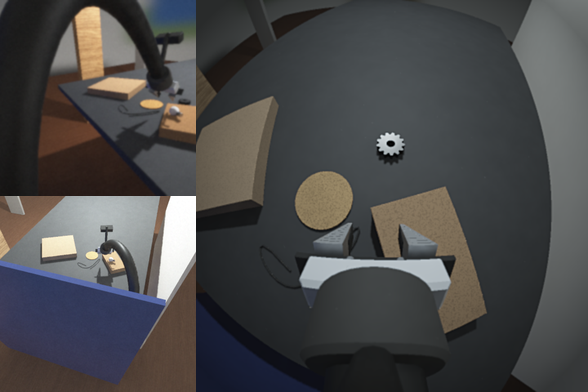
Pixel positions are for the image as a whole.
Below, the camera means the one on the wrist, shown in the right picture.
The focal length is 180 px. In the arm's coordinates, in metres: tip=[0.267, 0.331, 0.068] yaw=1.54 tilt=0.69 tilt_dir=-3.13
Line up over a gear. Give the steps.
Gear: at (390, 141)
Going straight down, the gripper lands at: (377, 238)
Offset right in the image ≈ 0.017 m
Offset up in the image ≈ 0.148 m
Image right, in the arm's axes = (cos(yaw), sin(yaw)) = (cos(1.54), sin(1.54)) = (0.031, 1.000)
Image up, in the arm's axes = (-sin(yaw), cos(yaw)) = (-1.000, 0.031)
Move = offset right × image right + offset up × image up = 0.017 × (0.031, 1.000) + 0.148 × (-1.000, 0.031) = (-0.147, 0.022) m
Goal = tip + move = (0.267, 0.331) + (-0.147, 0.022) = (0.120, 0.353) m
Distance to move = √((-0.147)² + 0.022²) = 0.149 m
Lined up before moving (within 0.02 m)? 0.149 ≥ 0.02, so no
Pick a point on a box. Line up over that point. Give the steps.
Box: at (445, 232)
Going straight down, the gripper lands at: (377, 238)
Offset right in the image ≈ 0.082 m
Offset up in the image ≈ 0.004 m
Image right, in the arm's axes = (cos(yaw), sin(yaw)) = (cos(1.54), sin(1.54)) = (0.031, 1.000)
Image up, in the arm's axes = (-sin(yaw), cos(yaw)) = (-1.000, 0.031)
Move = offset right × image right + offset up × image up = 0.082 × (0.031, 1.000) + 0.004 × (-1.000, 0.031) = (-0.001, 0.082) m
Goal = tip + move = (0.267, 0.331) + (-0.001, 0.082) = (0.266, 0.413) m
Distance to move = √((-0.001)² + 0.082²) = 0.082 m
Lined up before moving (within 0.02 m)? 0.082 ≥ 0.02, so no
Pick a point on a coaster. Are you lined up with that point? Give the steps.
Coaster: at (323, 200)
Going straight down, the gripper lands at: (377, 238)
Offset right in the image ≈ -0.078 m
Offset up in the image ≈ 0.051 m
Image right, in the arm's axes = (cos(yaw), sin(yaw)) = (cos(1.54), sin(1.54)) = (0.031, 1.000)
Image up, in the arm's axes = (-sin(yaw), cos(yaw)) = (-1.000, 0.031)
Move = offset right × image right + offset up × image up = -0.078 × (0.031, 1.000) + 0.051 × (-1.000, 0.031) = (-0.053, -0.076) m
Goal = tip + move = (0.267, 0.331) + (-0.053, -0.076) = (0.214, 0.255) m
Distance to move = √((-0.053)² + (-0.076)²) = 0.093 m
Lined up (within 0.02 m)? 0.093 ≥ 0.02, so no
